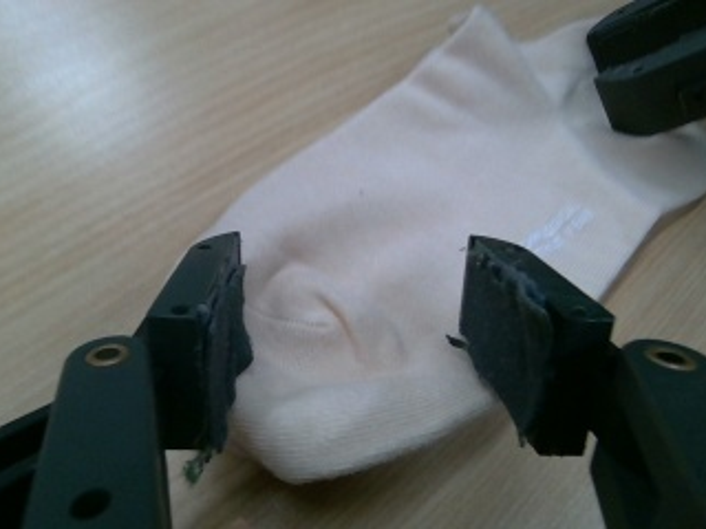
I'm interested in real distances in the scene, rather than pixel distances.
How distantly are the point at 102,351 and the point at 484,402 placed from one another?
70 mm

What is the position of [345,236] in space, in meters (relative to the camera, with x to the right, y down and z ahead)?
(-0.002, -0.007, 0.118)

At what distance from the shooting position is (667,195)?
15.9 cm

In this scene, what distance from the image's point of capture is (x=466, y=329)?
9.9 cm

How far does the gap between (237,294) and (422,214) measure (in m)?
0.060

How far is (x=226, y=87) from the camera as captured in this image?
0.163m

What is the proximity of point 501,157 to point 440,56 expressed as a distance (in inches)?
1.63

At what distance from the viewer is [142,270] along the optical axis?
0.395ft

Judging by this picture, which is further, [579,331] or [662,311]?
[662,311]

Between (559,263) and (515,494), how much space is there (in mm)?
56

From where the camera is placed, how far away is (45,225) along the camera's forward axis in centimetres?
12.3

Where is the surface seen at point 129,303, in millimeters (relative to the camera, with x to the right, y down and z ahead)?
(-56, 10, 115)

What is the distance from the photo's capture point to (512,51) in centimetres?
16.5

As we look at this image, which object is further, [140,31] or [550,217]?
[140,31]

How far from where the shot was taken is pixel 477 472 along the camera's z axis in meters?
0.108

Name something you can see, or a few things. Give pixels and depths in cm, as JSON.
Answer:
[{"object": "sock", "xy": [413, 221], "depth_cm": 12.7}]

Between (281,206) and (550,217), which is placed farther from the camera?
(550,217)

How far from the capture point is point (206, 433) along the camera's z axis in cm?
7.1
